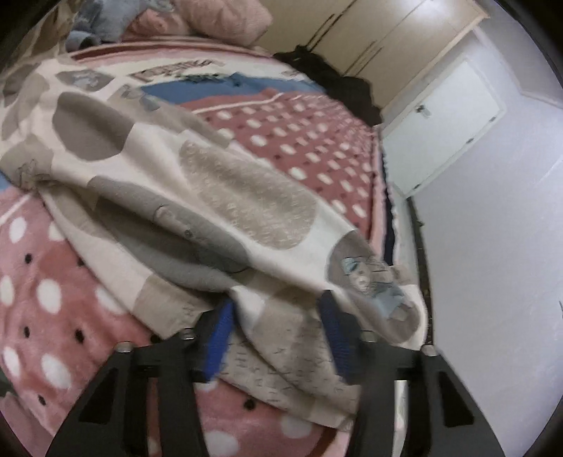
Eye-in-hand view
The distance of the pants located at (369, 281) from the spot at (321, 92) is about 86.9 centimetres.
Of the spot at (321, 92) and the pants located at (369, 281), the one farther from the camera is the spot at (321, 92).
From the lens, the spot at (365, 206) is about 28.3 centimetres away.
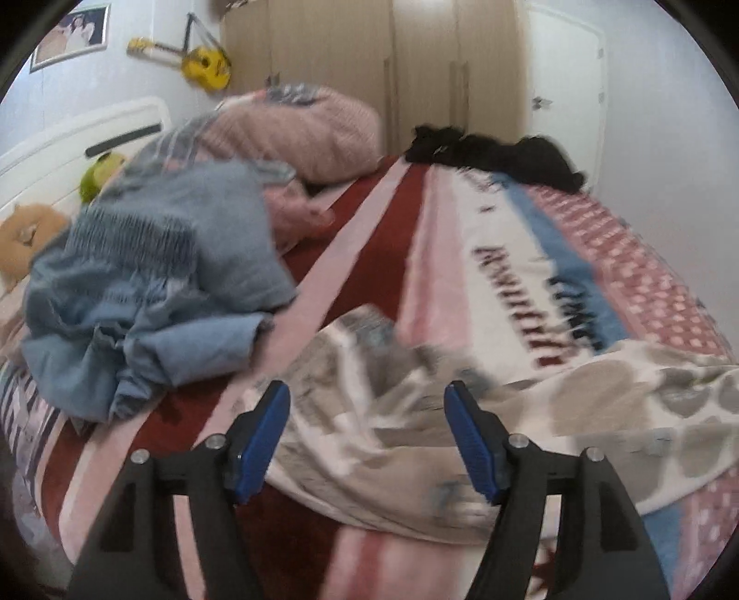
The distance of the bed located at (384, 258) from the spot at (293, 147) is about 34.9 centimetres.
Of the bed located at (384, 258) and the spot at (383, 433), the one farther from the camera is the bed located at (384, 258).
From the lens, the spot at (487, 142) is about 81.5 centimetres away.
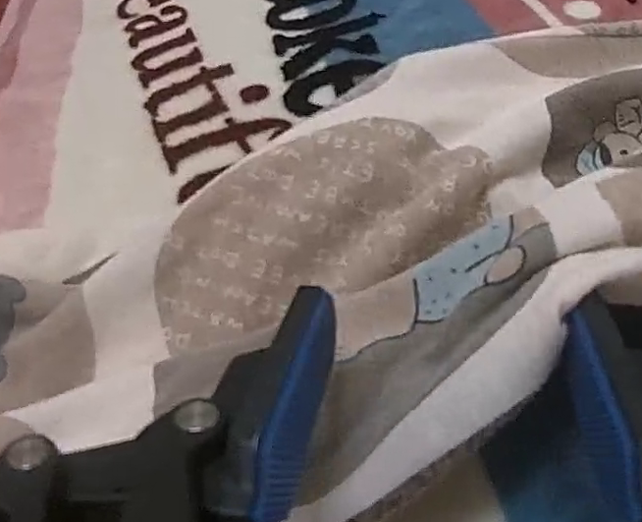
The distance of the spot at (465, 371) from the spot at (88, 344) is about 12.1 centimetres.
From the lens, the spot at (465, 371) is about 12.1 centimetres away.
